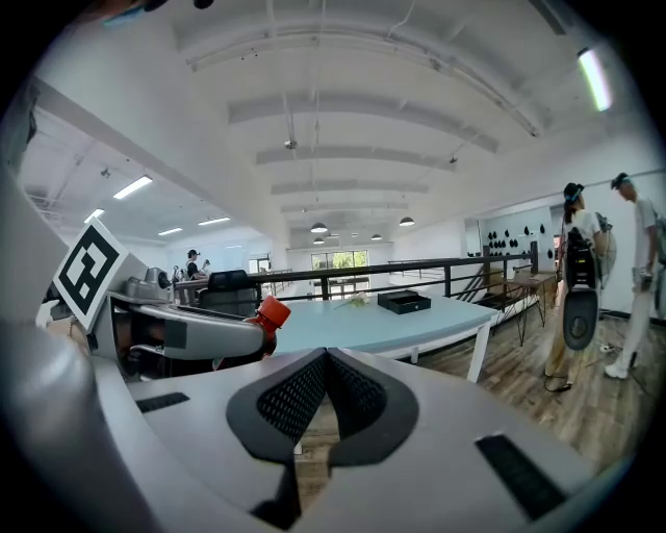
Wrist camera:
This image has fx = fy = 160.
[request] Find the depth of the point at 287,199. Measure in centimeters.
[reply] about 481.0 cm
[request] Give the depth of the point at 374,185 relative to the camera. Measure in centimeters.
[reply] about 460.0 cm
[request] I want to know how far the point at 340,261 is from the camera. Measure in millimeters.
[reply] about 6956 mm
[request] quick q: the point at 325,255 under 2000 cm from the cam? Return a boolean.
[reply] true
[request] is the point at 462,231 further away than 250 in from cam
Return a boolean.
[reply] false
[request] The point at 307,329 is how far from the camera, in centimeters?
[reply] about 75.0 cm
